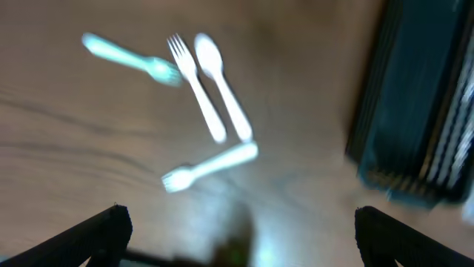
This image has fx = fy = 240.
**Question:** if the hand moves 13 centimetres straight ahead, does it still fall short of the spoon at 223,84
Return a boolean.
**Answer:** True

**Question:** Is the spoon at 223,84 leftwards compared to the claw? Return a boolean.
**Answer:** True

